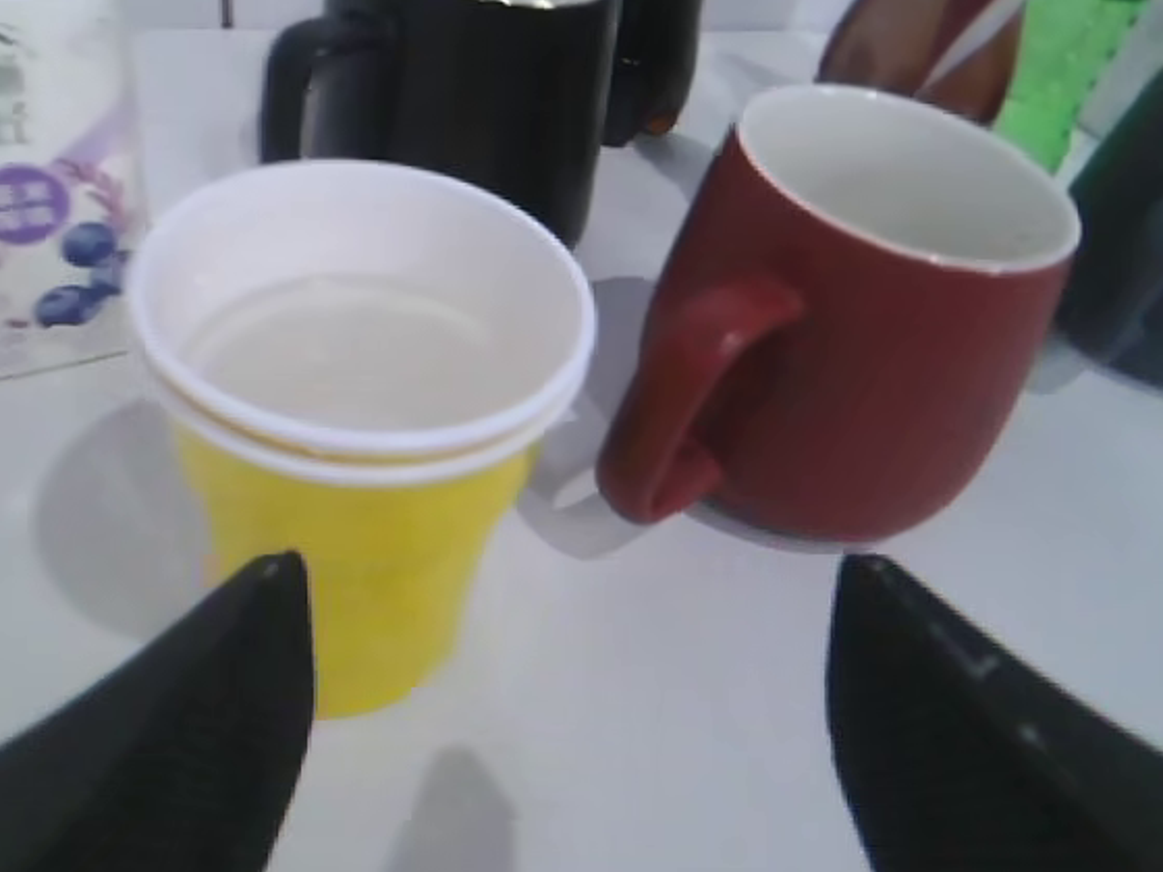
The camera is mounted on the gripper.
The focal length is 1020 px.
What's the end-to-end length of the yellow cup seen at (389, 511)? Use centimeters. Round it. 9 centimeters
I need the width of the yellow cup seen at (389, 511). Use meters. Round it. 0.06 meters
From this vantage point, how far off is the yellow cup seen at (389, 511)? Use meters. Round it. 0.14 meters
